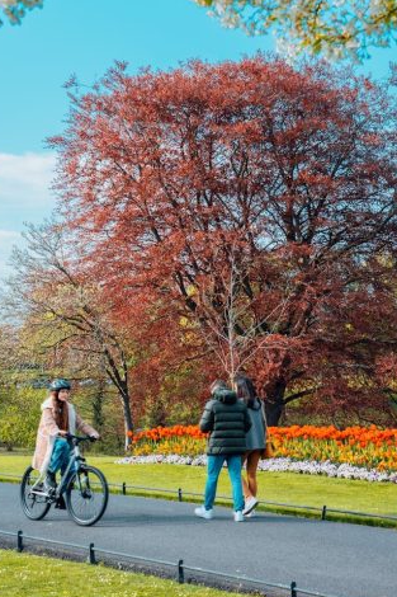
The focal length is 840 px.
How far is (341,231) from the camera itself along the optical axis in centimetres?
2416

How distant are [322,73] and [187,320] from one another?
340 inches

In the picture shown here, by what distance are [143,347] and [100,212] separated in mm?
4511

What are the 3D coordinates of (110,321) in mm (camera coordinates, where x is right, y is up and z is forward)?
(-2839, -762, 27299)

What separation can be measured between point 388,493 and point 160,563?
23.0 ft

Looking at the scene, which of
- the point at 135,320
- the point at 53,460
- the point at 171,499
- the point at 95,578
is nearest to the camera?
the point at 95,578

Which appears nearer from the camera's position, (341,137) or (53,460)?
(53,460)

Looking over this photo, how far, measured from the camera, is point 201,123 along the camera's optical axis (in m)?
24.3

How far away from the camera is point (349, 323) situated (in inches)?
910

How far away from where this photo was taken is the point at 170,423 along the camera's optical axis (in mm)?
39505

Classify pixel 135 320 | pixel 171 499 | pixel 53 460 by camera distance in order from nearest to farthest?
pixel 53 460, pixel 171 499, pixel 135 320

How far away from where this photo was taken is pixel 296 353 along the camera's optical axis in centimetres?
2166

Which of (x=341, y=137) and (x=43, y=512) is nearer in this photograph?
(x=43, y=512)

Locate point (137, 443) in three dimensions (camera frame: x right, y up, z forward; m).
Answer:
(-1.61, -3.85, 22.27)

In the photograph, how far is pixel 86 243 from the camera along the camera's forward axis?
84.0ft

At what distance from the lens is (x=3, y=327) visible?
31714mm

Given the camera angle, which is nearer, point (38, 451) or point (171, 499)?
point (38, 451)

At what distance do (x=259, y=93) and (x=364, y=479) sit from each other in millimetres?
12369

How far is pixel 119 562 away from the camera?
29.6 ft

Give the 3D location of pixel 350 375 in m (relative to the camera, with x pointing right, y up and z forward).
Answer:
(4.25, -2.14, 23.30)

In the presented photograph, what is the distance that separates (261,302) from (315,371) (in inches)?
95.4

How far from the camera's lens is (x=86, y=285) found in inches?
1111

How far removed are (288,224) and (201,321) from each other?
12.6 feet
